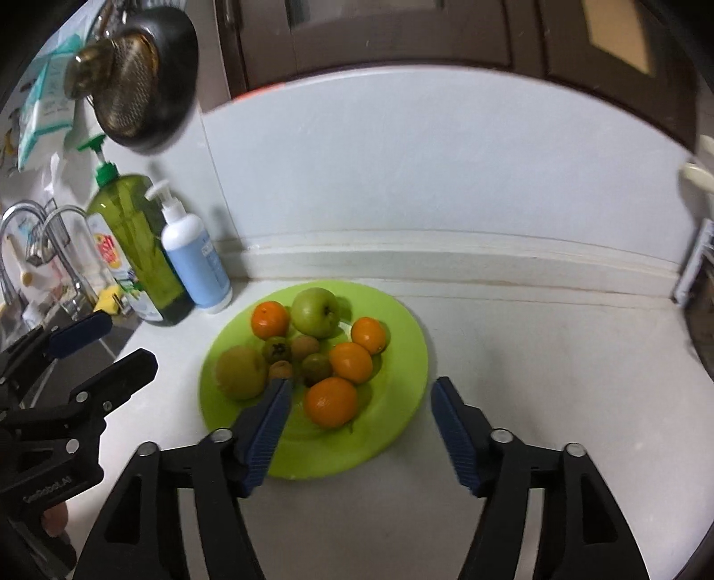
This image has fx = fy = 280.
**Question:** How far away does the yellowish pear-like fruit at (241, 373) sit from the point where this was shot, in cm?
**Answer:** 21 centimetres, roughly.

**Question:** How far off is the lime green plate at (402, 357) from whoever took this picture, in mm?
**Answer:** I'd estimate 236 millimetres.

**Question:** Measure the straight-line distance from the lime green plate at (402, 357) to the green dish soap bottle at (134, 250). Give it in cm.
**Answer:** Best guess: 33 centimetres.

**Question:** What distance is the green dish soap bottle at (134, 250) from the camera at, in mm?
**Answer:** It's about 248 millimetres away.

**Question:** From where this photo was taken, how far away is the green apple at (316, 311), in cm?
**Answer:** I'd say 25 centimetres.

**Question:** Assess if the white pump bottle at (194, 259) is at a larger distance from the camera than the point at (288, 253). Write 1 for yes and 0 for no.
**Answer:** 0

